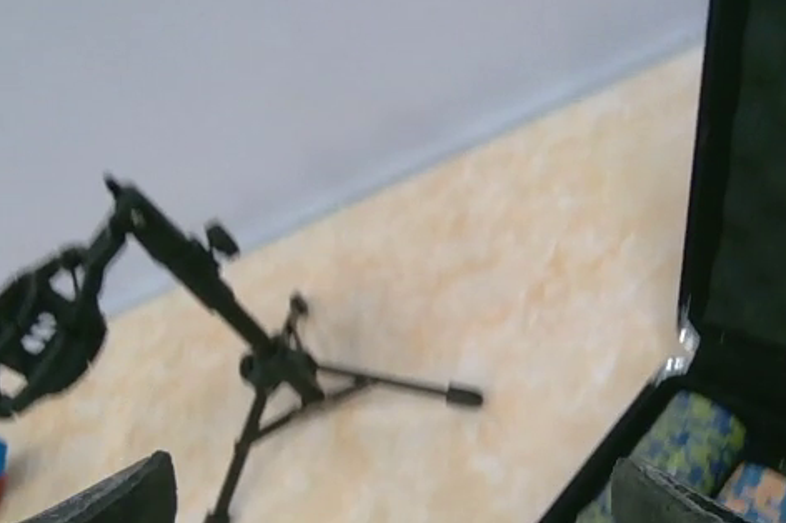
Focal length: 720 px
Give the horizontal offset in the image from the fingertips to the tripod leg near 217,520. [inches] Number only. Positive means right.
-4.7
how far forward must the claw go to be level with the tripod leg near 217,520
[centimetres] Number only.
14.3
